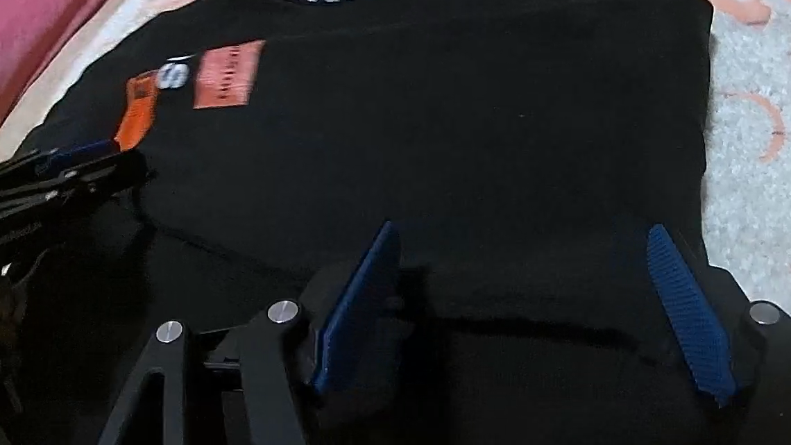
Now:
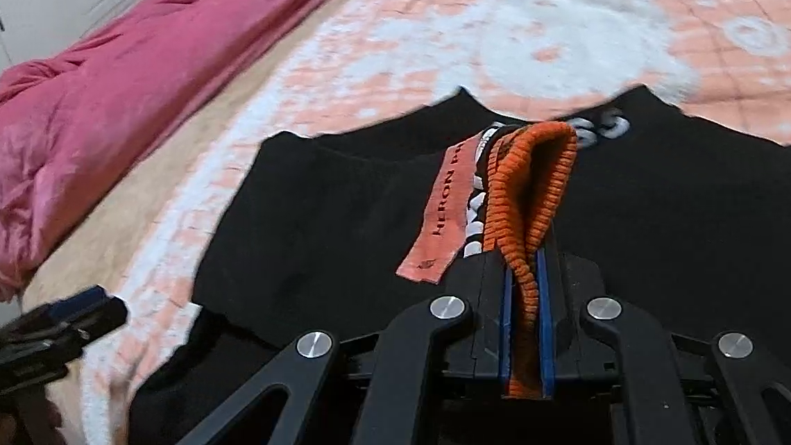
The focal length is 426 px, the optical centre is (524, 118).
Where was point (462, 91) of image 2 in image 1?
out of view
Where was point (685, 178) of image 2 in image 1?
[477, 11]
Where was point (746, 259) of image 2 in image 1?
[531, 88]
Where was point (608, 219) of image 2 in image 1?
[387, 50]
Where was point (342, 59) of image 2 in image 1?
out of view
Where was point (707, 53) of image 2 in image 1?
out of view
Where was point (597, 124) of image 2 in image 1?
out of view
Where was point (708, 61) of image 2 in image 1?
out of view
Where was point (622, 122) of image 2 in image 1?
out of view
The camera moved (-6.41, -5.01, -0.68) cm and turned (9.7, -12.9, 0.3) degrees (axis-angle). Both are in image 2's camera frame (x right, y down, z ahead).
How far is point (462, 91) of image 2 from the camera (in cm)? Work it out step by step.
Same point in image 1: out of view, so can't triangulate
Depth by eye ~ 30.9 cm
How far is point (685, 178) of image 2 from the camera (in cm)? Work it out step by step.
Same point in image 1: (477, 11)
Lens distortion: too large to triangulate
Depth by eye ~ 22.0 cm
